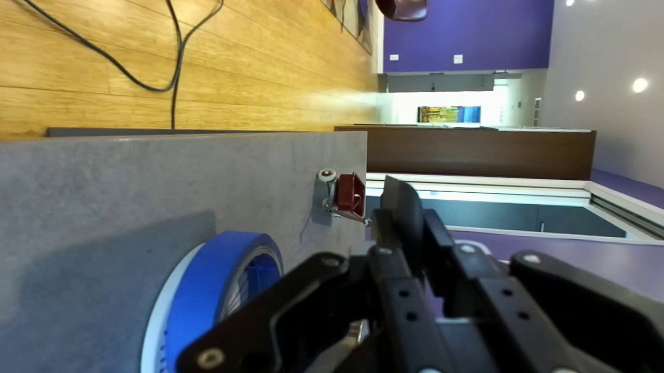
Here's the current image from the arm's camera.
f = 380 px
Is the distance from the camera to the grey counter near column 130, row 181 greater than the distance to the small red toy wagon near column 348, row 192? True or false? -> False.
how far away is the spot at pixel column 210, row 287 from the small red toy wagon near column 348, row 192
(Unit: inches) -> About 10.7 inches.
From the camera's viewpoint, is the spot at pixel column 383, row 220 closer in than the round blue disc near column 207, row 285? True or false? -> True.
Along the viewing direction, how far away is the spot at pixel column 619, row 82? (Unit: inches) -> About 129.1 inches.
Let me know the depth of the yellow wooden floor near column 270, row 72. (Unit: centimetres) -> About 208.1 centimetres.
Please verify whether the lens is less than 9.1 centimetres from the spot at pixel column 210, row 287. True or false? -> False.
